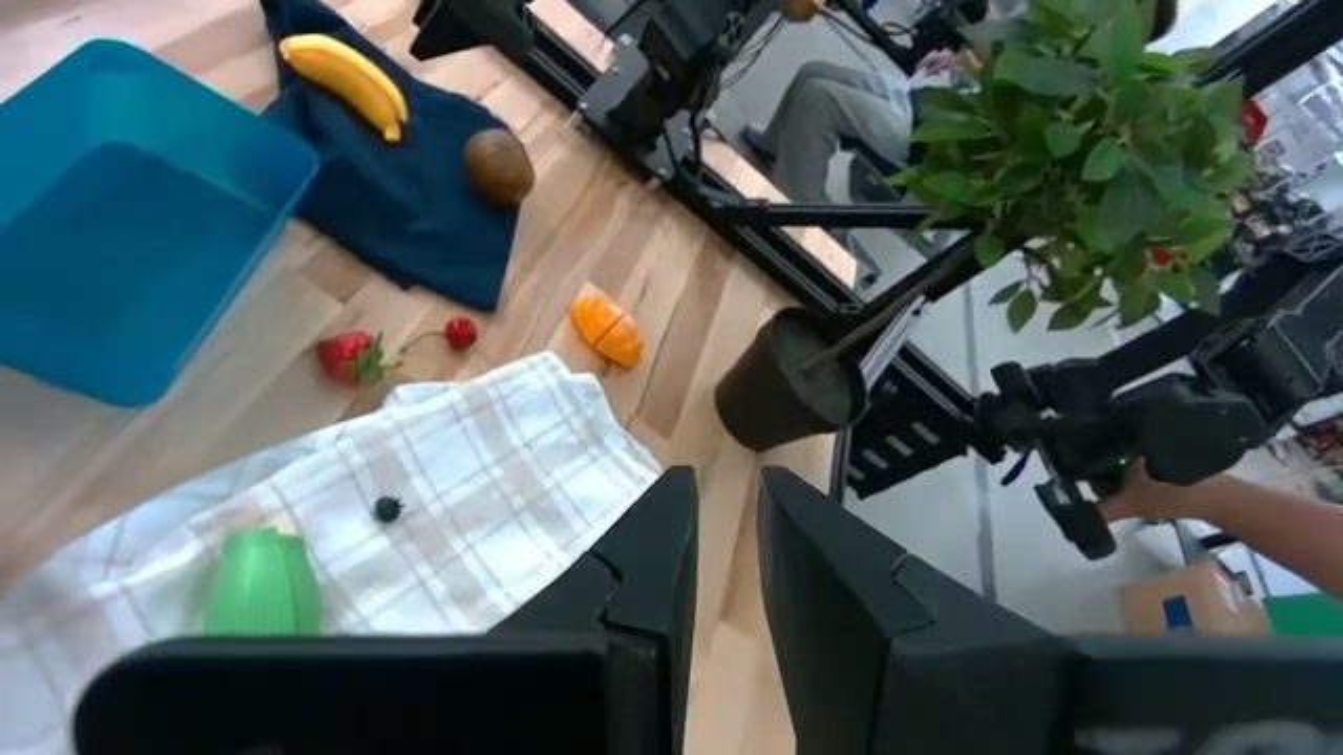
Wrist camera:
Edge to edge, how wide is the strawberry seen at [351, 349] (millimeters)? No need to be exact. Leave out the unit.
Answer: 37
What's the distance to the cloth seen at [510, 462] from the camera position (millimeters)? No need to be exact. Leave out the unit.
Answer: 459
